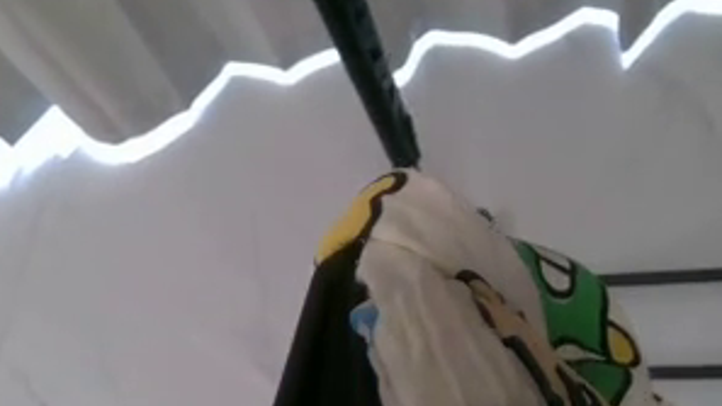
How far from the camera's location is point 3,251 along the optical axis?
1477 mm

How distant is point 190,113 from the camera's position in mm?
1501

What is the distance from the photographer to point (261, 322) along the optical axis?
1.269m

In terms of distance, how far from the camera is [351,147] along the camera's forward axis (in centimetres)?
138.6

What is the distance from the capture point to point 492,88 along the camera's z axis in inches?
54.15

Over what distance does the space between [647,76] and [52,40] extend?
0.958 meters

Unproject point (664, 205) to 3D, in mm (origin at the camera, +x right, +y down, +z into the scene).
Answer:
(443, 6, 1202)

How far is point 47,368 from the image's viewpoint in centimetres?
132.8

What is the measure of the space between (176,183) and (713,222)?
88.7 cm

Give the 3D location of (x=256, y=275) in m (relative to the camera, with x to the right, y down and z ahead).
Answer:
(-0.176, 0.123, 1.313)

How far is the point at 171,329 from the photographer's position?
1306mm

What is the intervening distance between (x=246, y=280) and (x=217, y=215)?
0.147m

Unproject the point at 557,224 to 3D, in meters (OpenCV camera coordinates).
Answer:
(0.296, 0.036, 1.230)

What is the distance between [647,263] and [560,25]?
44.8 centimetres

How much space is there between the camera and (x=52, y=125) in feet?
5.023

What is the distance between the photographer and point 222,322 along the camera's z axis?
4.226ft

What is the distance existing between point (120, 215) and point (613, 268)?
85.7 centimetres

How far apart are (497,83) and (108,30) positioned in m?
0.655
